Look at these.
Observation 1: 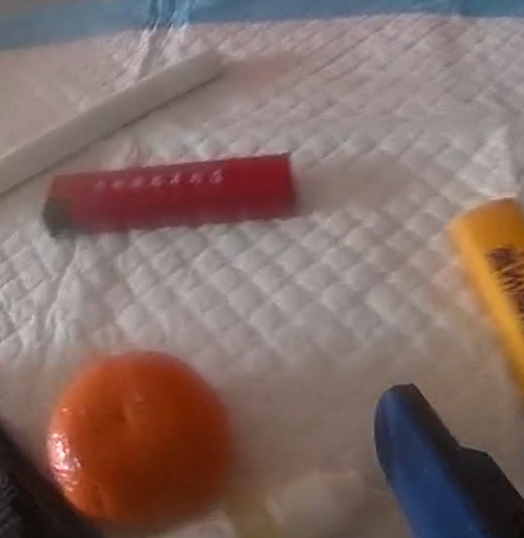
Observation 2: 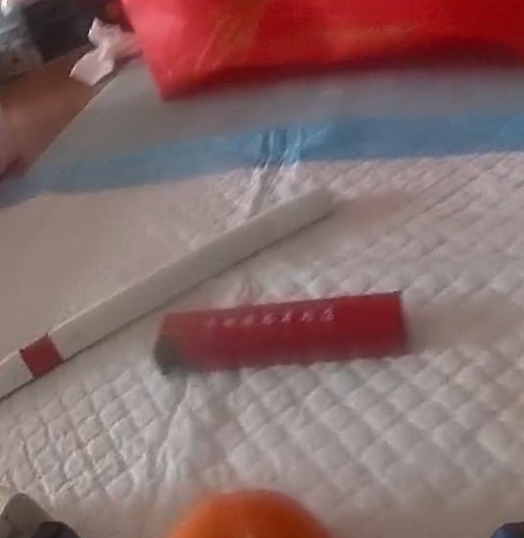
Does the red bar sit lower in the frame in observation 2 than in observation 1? yes
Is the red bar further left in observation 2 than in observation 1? no
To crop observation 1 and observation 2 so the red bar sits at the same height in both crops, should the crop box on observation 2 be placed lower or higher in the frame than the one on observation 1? lower
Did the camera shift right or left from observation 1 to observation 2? left
